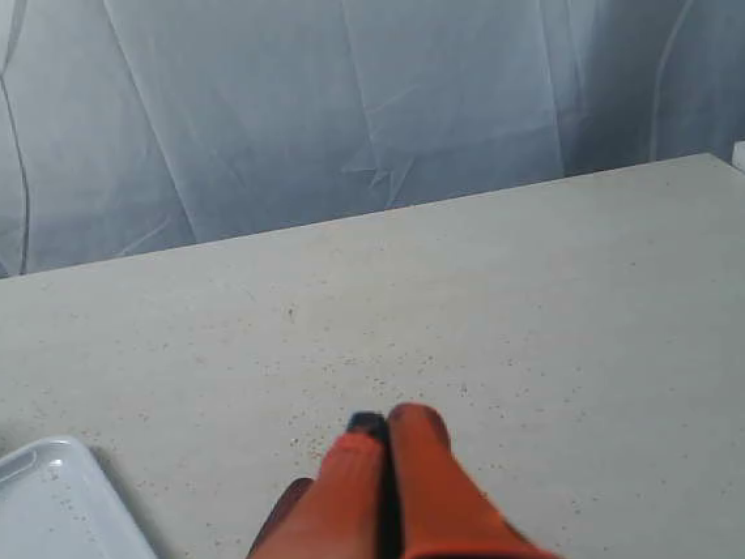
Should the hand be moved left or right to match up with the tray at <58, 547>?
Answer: left
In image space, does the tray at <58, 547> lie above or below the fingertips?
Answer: below
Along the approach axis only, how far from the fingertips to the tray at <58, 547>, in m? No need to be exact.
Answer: 0.19
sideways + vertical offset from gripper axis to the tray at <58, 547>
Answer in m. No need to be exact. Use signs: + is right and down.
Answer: [-0.18, 0.19]
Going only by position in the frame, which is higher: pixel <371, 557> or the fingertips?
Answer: the fingertips
